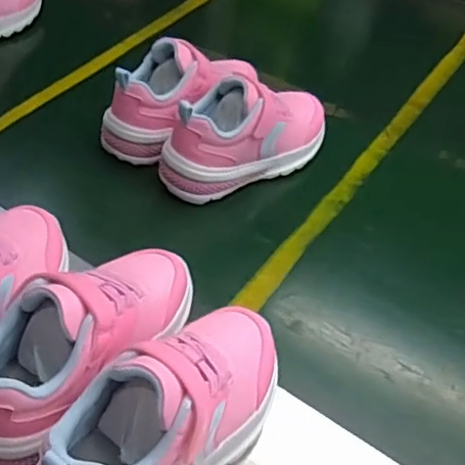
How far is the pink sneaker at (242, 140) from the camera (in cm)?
59.9
